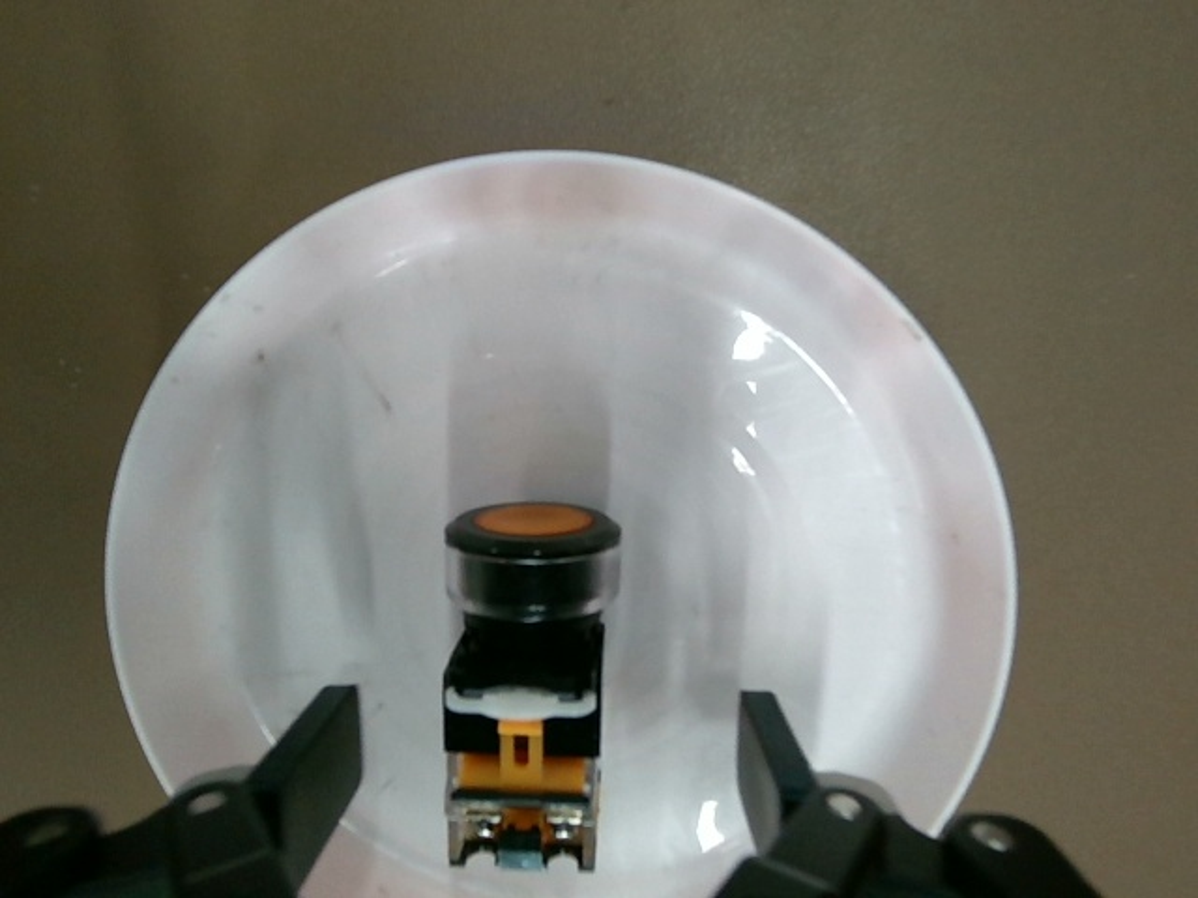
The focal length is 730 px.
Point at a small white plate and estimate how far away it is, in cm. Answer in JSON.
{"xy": [613, 335], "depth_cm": 15.2}
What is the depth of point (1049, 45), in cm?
14.3
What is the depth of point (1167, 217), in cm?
14.8
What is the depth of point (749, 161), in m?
0.15
